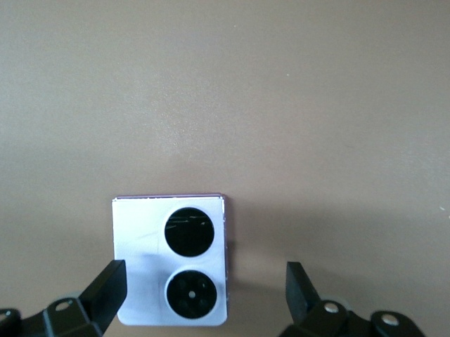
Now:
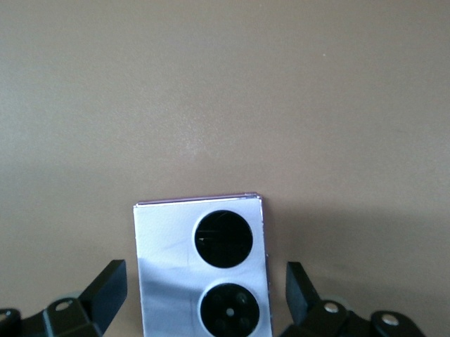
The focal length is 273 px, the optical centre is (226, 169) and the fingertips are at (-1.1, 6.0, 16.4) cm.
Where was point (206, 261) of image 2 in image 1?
[173, 250]
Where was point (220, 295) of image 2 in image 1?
[184, 280]
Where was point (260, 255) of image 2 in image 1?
[220, 248]
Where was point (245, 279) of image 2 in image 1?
[206, 267]
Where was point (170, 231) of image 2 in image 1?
[143, 223]
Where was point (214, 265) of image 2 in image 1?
[180, 254]
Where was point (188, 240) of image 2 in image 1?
[159, 232]
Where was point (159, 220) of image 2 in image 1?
[134, 213]
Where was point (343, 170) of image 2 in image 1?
[298, 177]
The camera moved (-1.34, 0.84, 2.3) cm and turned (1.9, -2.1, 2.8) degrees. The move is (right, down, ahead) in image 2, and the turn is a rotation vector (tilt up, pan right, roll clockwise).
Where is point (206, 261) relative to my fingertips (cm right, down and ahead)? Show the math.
Match in image 1: (173, 250)
Lens distortion: small
Without the rotation = (173, 250) rotated by (-1.9, 2.1, -2.8) degrees = (187, 262)
Shift in x = 187 - 206 = -19 px
Pixels from centre = 187 - 226 = -39 px
Depth = (focal length * move right - pixels from centre * move ahead) / shift = (273 * (-1.34) - (-39) * 2.3) / (-19) = (-365.82 - (-89.7)) / (-19) = -276.12 / (-19) = 14.5 cm
Right of the camera = (x - centre x) * depth / focal length = (206 - 226) * 14.5 / 273 = -1.1 cm
Down from the camera = (y - centre y) * depth / focal length = (261 - 169) * 14.5 / 273 = 4.9 cm
From the fingertips = (right, down, depth) - fingertips = (-1.1, 4.9, 14.5) - (-1.1, 6.0, 16.4) = (0.0, -1.1, -1.9) cm
Would the fingertips close on that exact spot? maybe
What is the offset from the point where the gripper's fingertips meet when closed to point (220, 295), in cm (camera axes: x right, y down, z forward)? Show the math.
Match in image 1: (184, 280)
Lens distortion: small
Without the rotation = (184, 280) rotated by (-1.9, 2.1, -2.8) degrees = (199, 292)
Shift in x = 199 - 220 = -21 px
Pixels from centre = 199 - 226 = -27 px
Depth = (focal length * move right - pixels from centre * move ahead) / shift = (273 * (-1.34) - (-27) * 2.3) / (-21) = (-365.82 - (-62.1)) / (-21) = -303.72 / (-21) = 14.5 cm
Right of the camera = (x - centre x) * depth / focal length = (220 - 226) * 14.5 / 273 = -0.3 cm
Down from the camera = (y - centre y) * depth / focal length = (295 - 169) * 14.5 / 273 = 6.7 cm
From the fingertips = (right, down, depth) - fingertips = (-0.3, 6.7, 14.5) - (-1.1, 6.0, 16.4) = (0.8, 0.7, -1.9) cm
Would the fingertips close on that exact spot? yes
